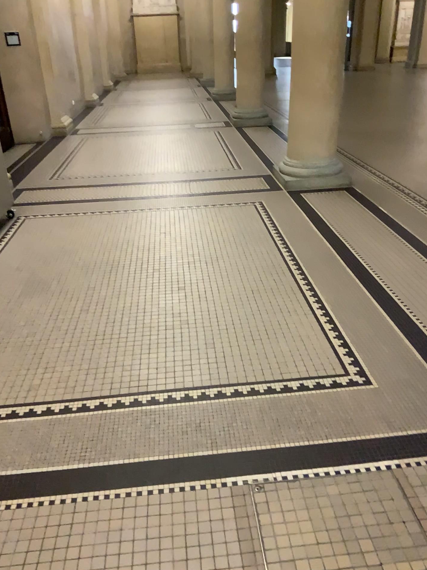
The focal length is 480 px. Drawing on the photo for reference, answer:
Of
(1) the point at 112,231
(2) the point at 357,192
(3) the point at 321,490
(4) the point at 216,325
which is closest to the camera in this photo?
(3) the point at 321,490

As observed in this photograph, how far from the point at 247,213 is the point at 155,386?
2.52 m

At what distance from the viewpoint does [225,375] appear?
7.80ft

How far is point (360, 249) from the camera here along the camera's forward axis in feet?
12.0

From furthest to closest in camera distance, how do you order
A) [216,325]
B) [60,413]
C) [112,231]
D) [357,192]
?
[357,192], [112,231], [216,325], [60,413]

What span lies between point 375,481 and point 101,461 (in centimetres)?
106

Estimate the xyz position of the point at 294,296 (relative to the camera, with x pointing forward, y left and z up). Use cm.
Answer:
(304, -52, -7)

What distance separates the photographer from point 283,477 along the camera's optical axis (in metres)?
1.81

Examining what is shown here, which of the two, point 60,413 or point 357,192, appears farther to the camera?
point 357,192

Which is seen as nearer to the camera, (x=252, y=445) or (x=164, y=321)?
(x=252, y=445)

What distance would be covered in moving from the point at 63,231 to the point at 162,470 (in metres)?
2.91

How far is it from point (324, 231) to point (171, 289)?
1536 millimetres

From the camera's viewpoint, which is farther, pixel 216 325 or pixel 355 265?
pixel 355 265

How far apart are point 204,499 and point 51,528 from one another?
0.54 m

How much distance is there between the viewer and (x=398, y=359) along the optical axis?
2.43 m

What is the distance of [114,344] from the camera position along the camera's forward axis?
8.70ft

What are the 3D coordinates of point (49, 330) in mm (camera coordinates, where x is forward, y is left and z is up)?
(2807, 964, -267)

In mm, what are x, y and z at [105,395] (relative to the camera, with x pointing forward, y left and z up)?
(2270, 511, -525)

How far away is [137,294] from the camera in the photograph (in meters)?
3.16

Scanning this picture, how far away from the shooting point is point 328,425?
2041 mm

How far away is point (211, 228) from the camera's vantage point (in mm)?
4142

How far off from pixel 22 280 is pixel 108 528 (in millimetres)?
2205

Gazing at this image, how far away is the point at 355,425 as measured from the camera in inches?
80.1
